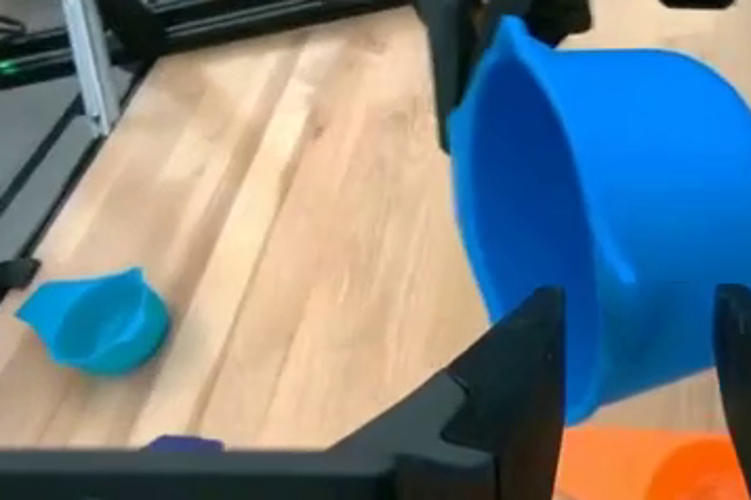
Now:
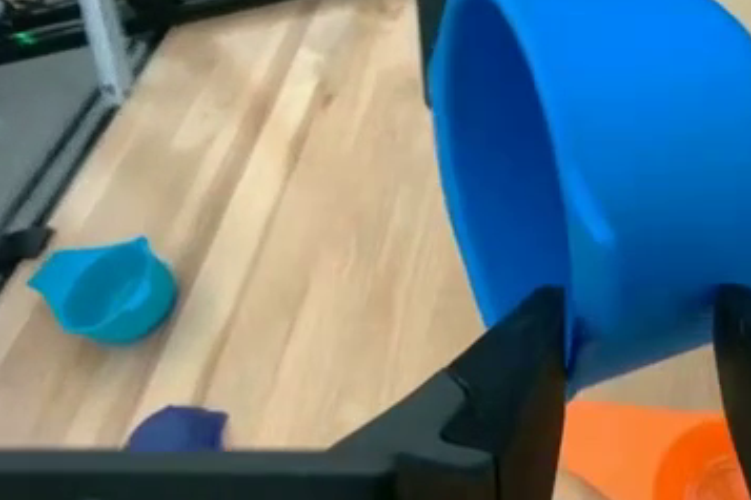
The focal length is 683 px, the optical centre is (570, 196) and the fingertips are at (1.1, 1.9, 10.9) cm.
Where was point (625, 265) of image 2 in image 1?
[643, 299]
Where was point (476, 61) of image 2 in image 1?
[503, 118]
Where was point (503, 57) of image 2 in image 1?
[527, 116]
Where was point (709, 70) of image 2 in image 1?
[709, 130]
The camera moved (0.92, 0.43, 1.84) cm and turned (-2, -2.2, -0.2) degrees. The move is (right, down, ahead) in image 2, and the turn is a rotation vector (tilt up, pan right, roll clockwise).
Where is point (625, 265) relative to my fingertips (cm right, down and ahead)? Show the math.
Match in image 1: (643, 299)
Lens distortion: small
Corrected for the turn = (643, 299) rotated by (2, 2.2, 0.2) degrees = (669, 275)
Disparity in x = 669 - 625 = 44 px
Pixels from centre = 669 - 570 = 99 px
Depth = (focal length * move right - pixels from centre * move ahead) / disparity = (683 * 0.92 - 99 * 1.84) / 44 = (628.36 - 182.16) / 44 = 446.2 / 44 = 10.1 cm
Right of the camera = (x - centre x) * depth / focal length = (625 - 570) * 10.1 / 683 = 0.8 cm
Down from the camera = (y - centre y) * depth / focal length = (265 - 196) * 10.1 / 683 = 1.0 cm
Offset = (right, down, depth) - fingertips = (0.8, 1.0, 10.1) - (1.1, 1.9, 10.9) = (-0.3, -0.9, -0.8) cm
Would the fingertips close on that exact spot? maybe
